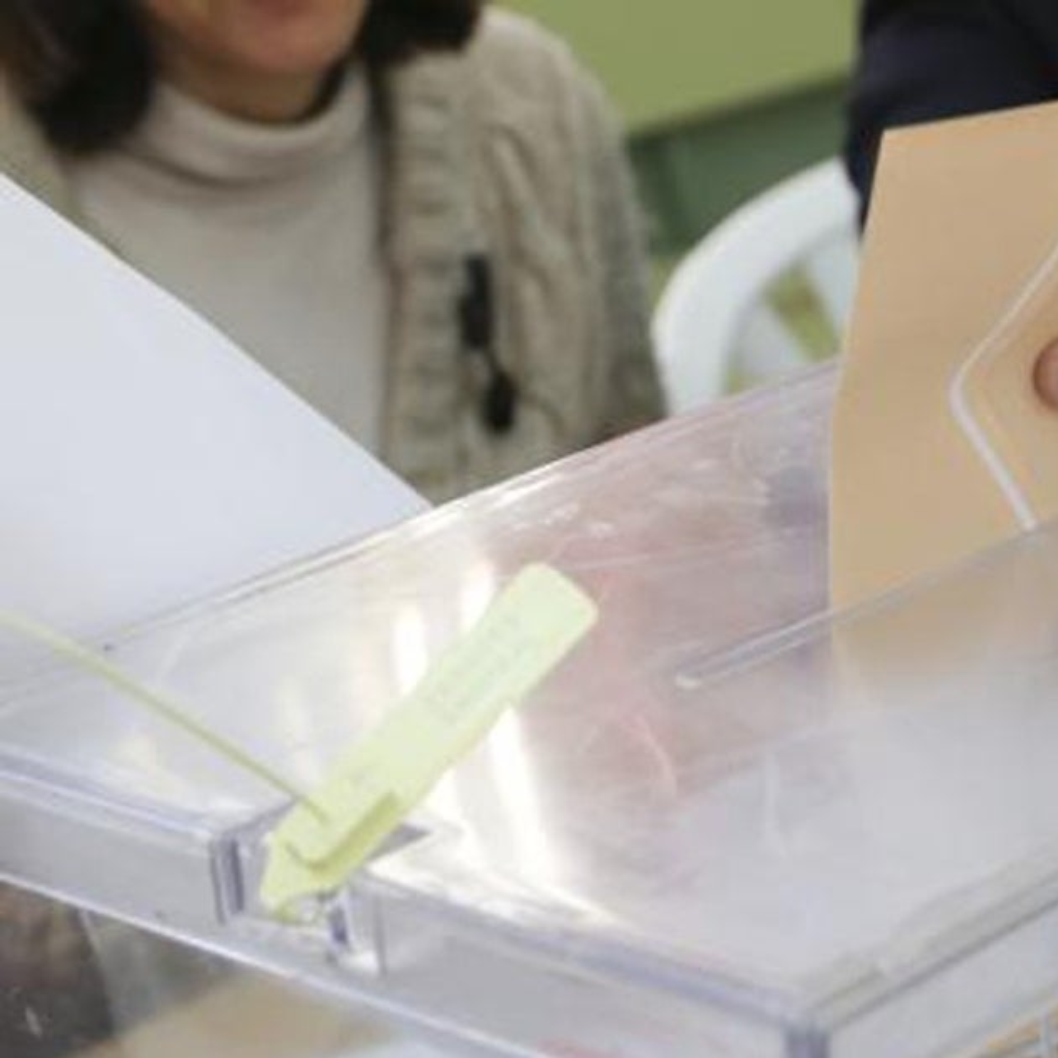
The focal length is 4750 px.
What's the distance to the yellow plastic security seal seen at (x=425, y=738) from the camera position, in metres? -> 1.46
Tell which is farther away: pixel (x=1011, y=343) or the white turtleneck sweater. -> white turtleneck sweater
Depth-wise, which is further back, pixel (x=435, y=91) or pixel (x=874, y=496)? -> pixel (x=435, y=91)
